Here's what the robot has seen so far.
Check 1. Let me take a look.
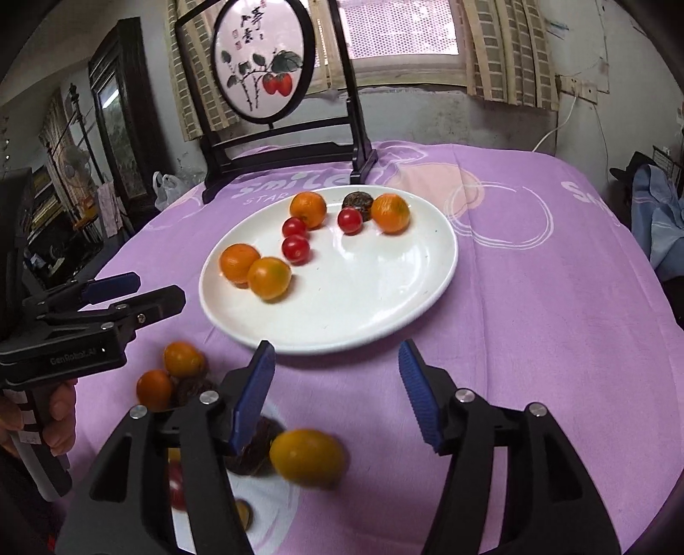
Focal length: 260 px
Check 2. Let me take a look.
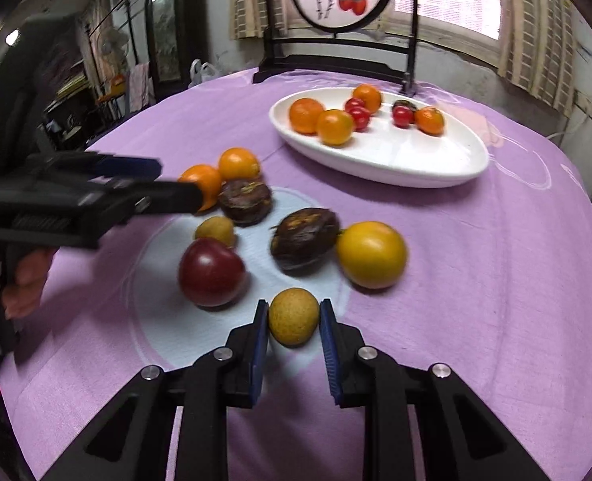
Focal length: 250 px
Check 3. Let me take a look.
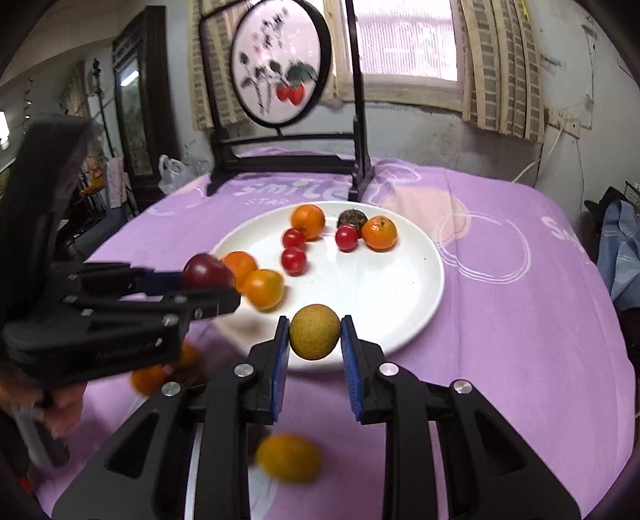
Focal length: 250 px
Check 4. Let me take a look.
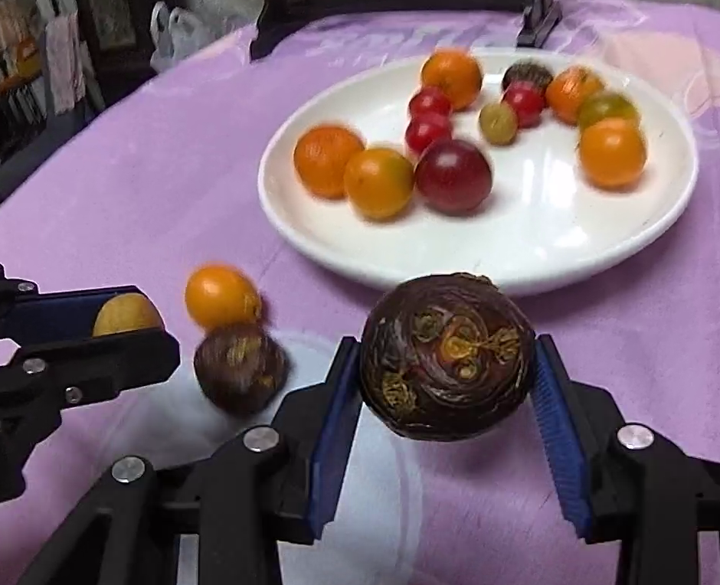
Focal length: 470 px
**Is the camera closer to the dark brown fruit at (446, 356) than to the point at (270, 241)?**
Yes.

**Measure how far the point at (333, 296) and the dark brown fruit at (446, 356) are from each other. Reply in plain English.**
The real-world distance between the point at (333, 296) and the dark brown fruit at (446, 356) is approximately 12.9 cm.

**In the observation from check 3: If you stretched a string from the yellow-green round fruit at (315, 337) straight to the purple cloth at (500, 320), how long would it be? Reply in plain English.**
Between the yellow-green round fruit at (315, 337) and the purple cloth at (500, 320), the distance is 19.5 cm.

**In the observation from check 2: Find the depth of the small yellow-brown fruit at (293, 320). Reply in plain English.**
The camera is separated from the small yellow-brown fruit at (293, 320) by 10.7 cm.

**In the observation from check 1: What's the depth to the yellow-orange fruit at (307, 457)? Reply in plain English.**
The yellow-orange fruit at (307, 457) has a depth from the camera of 11.1 cm.

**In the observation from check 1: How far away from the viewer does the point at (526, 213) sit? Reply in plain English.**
The point at (526, 213) appears at a camera distance of 25.4 cm.

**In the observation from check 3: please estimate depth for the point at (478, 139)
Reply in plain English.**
The camera's distance to the point at (478, 139) comes out to 73.2 cm.

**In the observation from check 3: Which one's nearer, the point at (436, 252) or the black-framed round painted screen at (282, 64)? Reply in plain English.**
Comparing how far the point at (436, 252) and the black-framed round painted screen at (282, 64) are from the camera, the nearer is the point at (436, 252).

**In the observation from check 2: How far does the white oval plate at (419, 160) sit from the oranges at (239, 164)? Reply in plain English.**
The real-world distance between the oranges at (239, 164) and the white oval plate at (419, 160) is approximately 17.7 cm.

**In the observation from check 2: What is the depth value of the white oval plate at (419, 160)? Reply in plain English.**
The white oval plate at (419, 160) lies at roughly 22.2 cm from the camera.

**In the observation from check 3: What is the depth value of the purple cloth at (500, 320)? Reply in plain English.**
The scene depth at the purple cloth at (500, 320) is 18.4 cm.

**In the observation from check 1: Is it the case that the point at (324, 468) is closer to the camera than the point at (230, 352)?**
Yes.

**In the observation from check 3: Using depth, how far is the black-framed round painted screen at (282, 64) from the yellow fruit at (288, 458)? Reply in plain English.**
Measured point to point, the black-framed round painted screen at (282, 64) and the yellow fruit at (288, 458) are 51.7 cm apart.

